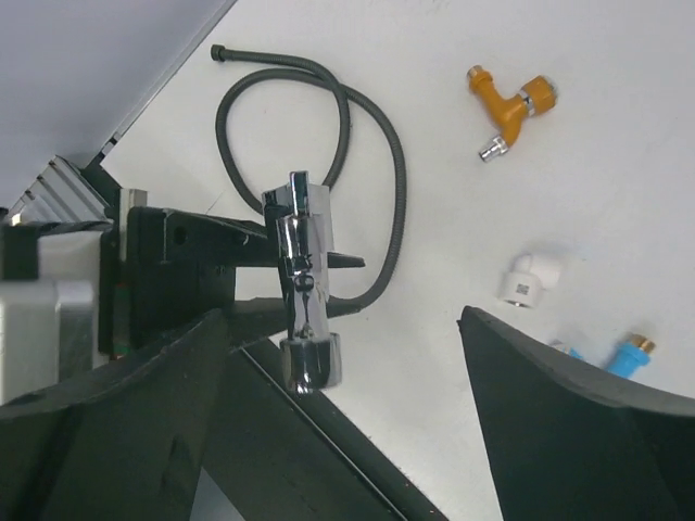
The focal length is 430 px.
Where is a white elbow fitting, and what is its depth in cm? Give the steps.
Pixel: (534, 274)
Edges: (518, 305), (543, 254)
Apparent size = √((543 − 518)² + (305 − 254)²) = 57 px
True size ≈ 5.8 cm
Depth = focal length × true size ÷ apparent size = 430 × 5.8 ÷ 57 = 43.8 cm
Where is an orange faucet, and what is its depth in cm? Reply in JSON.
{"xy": [536, 97], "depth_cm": 46.3}
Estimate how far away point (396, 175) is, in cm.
51.1
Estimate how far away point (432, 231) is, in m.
0.50
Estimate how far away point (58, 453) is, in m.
0.06
